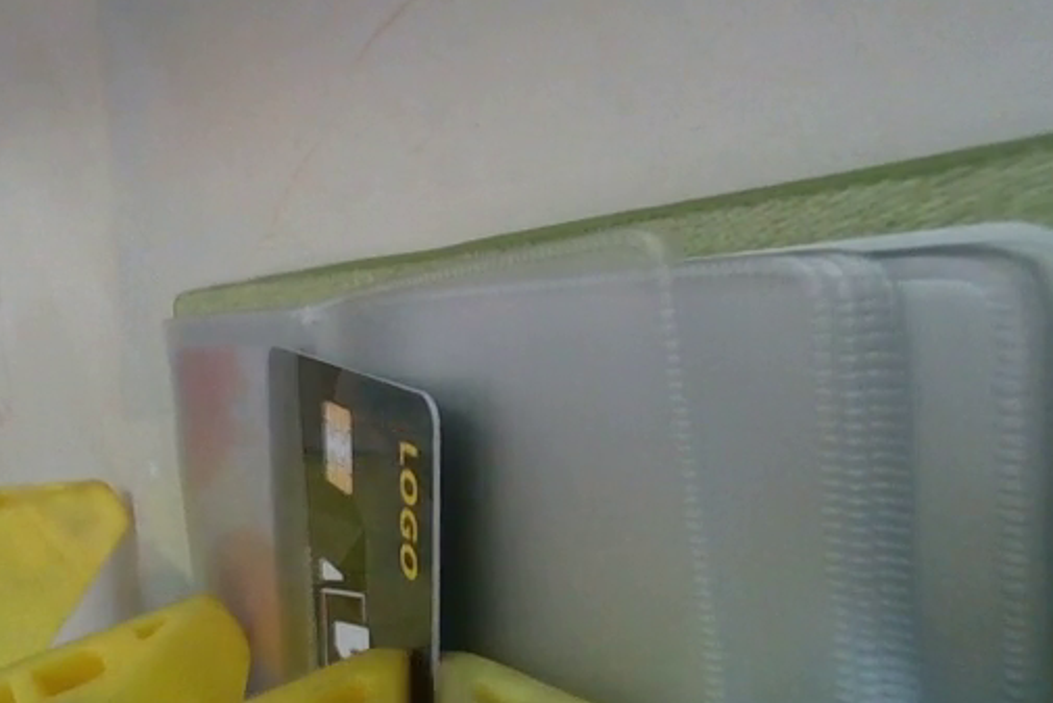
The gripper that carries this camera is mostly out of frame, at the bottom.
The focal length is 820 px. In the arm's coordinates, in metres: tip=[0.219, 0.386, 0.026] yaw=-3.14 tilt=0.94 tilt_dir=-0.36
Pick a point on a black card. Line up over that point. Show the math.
Black card: at (365, 526)
Going straight down, the gripper lands at: (500, 661)
Gap right in the image: about -0.025 m
Gap up in the image: about 0.012 m
Image right, in the arm's axes = (cos(yaw), sin(yaw)) = (cos(-3.14), sin(-3.14)) = (-1.000, -0.002)
Image up, in the arm's axes = (-sin(yaw), cos(yaw)) = (0.002, -1.000)
Move = gap right * image right + gap up * image up = -0.025 * (-1.000, -0.002) + 0.012 * (0.002, -1.000) = (0.025, -0.012) m
Goal = tip + move = (0.219, 0.386) + (0.025, -0.012) = (0.244, 0.374) m
Length of the move = sqrt(0.025^2 + (-0.012)^2) = 0.028 m
Lined up before moving (within 0.02 m)? 0.028 >= 0.02, so no
